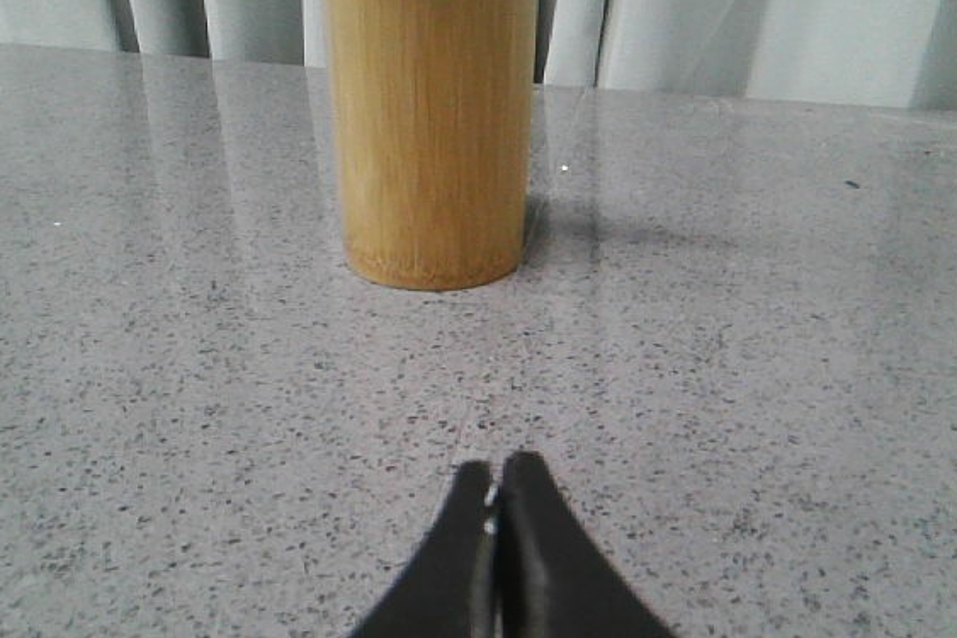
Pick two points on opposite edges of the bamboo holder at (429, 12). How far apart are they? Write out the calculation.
Physical size: about 7.4 cm
Edges: (335, 110), (529, 110)
Apparent size = 529 - 335 = 194 px
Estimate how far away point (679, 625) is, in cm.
19.5
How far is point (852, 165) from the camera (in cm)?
50.5
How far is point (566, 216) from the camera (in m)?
0.418
